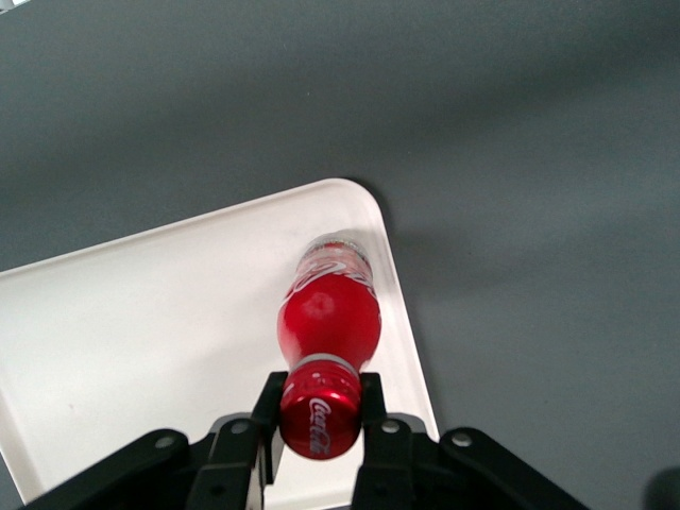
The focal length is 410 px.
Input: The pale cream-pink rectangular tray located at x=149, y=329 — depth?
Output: Close to 13.0 in.
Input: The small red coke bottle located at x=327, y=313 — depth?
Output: Close to 6.8 in.
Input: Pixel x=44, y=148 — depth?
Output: Close to 12.1 in.
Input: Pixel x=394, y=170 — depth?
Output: Close to 11.7 in.
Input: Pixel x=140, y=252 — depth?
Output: Close to 12.5 in.
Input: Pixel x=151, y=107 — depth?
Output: Close to 11.7 in.
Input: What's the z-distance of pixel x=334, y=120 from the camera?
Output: It's 11.5 in away.
